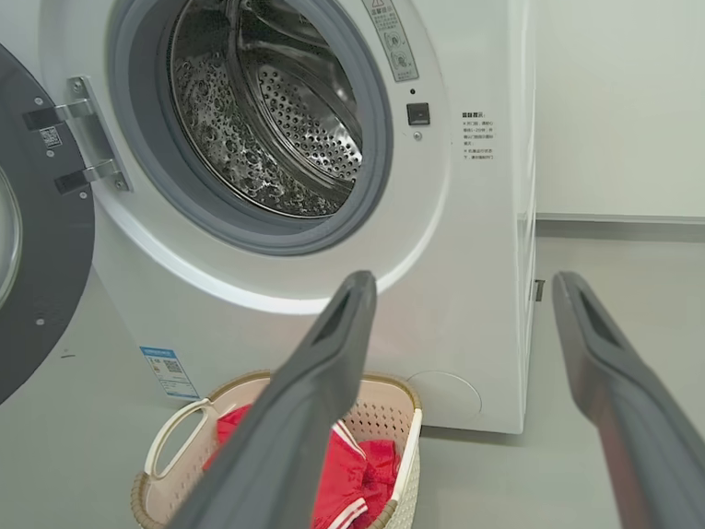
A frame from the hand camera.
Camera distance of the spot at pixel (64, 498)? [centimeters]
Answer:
69.8 cm.
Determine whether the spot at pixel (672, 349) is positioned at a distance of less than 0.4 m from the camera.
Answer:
No.
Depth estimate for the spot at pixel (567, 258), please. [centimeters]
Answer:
97.5 cm.
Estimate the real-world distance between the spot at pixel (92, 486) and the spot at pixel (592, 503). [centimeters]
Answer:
68.4 cm.
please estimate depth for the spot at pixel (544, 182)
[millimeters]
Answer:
980 mm.
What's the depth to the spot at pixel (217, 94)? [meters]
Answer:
0.788 m.
